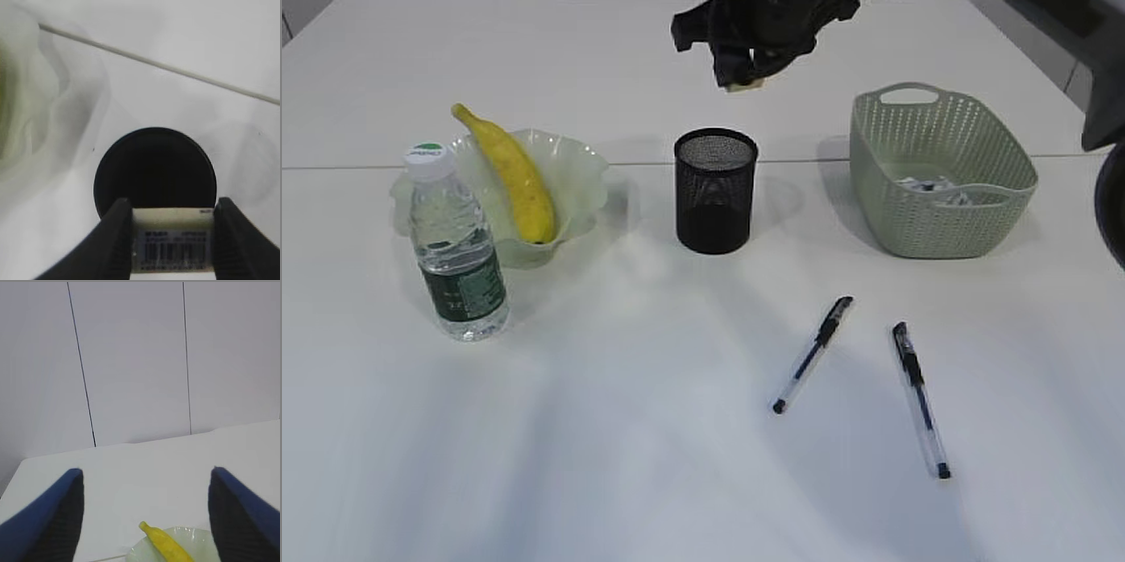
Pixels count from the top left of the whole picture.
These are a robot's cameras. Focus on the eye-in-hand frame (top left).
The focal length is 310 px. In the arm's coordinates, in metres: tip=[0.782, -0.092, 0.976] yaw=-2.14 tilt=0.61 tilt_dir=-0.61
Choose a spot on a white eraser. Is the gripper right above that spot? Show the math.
White eraser: at (174, 251)
Where the gripper would land: (171, 207)
Error right in the image ≈ 0.000 m
Error up in the image ≈ -0.015 m
Image right, in the arm's axes = (cos(yaw), sin(yaw)) = (cos(-2.14), sin(-2.14)) = (-0.539, -0.842)
Image up, in the arm's axes = (-sin(yaw), cos(yaw)) = (0.842, -0.539)
Move = error right · image right + error up · image up = 0.000 · (-0.539, -0.842) + (-0.015) · (0.842, -0.539) = (-0.013, 0.008) m
Target = tip + move = (0.782, -0.092) + (-0.013, 0.008) = (0.769, -0.084) m
Distance to move = √((-0.013)² + 0.008²) = 0.015 m
Lined up (within 0.02 m)? 0.015 < 0.02, so yes
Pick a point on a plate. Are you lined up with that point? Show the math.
Plate: at (51, 96)
Where the gripper would land: (171, 207)
Error right in the image ≈ -0.108 m
Error up in the image ≈ 0.102 m
Image right, in the arm's axes = (cos(yaw), sin(yaw)) = (cos(-2.14), sin(-2.14)) = (-0.539, -0.842)
Image up, in the arm's axes = (-sin(yaw), cos(yaw)) = (0.842, -0.539)
Move = error right · image right + error up · image up = -0.108 · (-0.539, -0.842) + 0.102 · (0.842, -0.539) = (0.144, 0.036) m
Target = tip + move = (0.782, -0.092) + (0.144, 0.036) = (0.926, -0.056) m
Distance to move = √(0.144² + 0.036²) = 0.148 m
Lined up (within 0.02 m)? 0.148 ≥ 0.02, so no
